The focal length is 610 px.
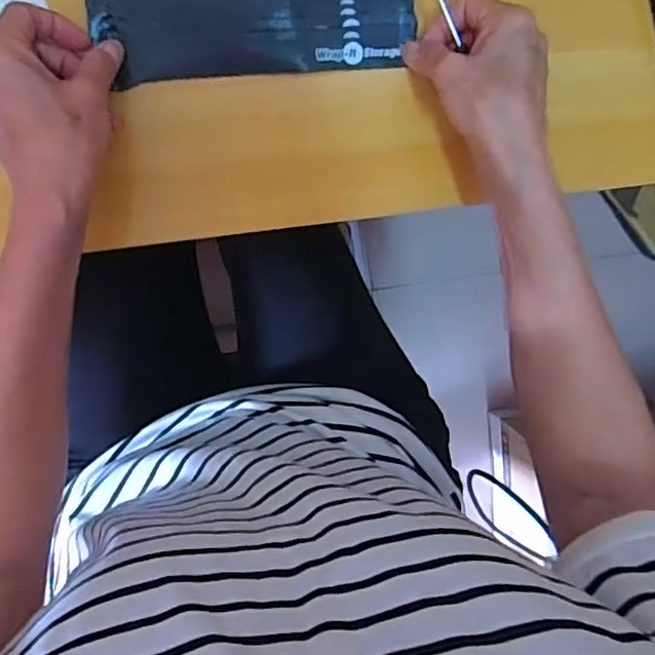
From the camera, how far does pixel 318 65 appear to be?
380 mm

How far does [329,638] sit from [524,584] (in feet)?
0.263

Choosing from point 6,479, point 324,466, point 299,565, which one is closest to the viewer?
point 299,565

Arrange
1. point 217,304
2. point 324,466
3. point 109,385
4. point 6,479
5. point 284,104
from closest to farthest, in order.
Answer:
point 6,479
point 324,466
point 284,104
point 109,385
point 217,304

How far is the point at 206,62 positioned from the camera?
399 millimetres

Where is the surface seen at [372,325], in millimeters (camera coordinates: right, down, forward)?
(39, -2, 538)

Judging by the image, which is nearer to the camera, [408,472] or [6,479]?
[6,479]

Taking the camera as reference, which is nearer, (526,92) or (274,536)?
(274,536)

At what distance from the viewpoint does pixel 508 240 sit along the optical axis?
0.347m

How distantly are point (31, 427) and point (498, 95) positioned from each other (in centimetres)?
29.9

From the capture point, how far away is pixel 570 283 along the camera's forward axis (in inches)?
13.04

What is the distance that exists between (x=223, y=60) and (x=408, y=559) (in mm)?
331

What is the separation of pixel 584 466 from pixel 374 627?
0.180 m

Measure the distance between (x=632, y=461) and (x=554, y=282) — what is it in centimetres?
10.4

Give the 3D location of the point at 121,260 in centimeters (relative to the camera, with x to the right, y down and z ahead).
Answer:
(-16.5, -5.4, 48.3)

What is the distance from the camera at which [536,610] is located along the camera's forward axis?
0.223 metres

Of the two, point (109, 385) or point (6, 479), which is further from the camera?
point (109, 385)

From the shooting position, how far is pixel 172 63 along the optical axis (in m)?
0.391

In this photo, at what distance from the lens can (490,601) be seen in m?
0.226

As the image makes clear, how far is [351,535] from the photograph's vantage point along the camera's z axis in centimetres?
26.4

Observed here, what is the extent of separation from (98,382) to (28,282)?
0.197 m

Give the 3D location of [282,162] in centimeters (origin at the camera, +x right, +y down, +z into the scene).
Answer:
(-3.1, -11.4, 41.3)

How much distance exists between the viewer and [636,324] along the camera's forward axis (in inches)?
38.45
